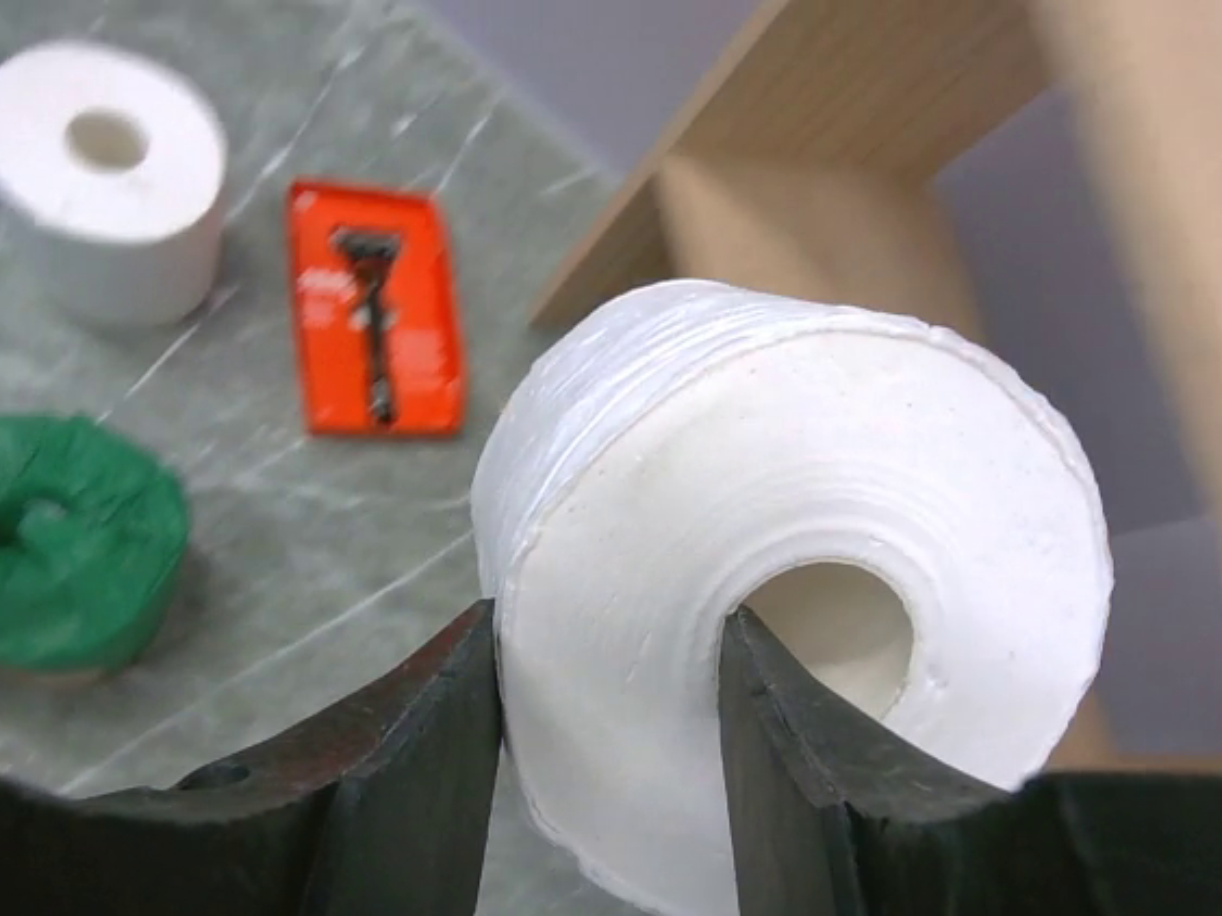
<question>Tell me whether the orange tray @ x=424, y=359 is left or right of the white paper towel roll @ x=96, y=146 in the image.</question>
<answer>Right</answer>
<question>Looking at this image, is the orange tray @ x=424, y=359 too wide for a gripper whose fingers open to 7 centimetres?</question>
<answer>Yes</answer>
<question>Please state whether the orange tray @ x=424, y=359 is down or up from the white paper towel roll in the image frame.</question>
<answer>Down</answer>
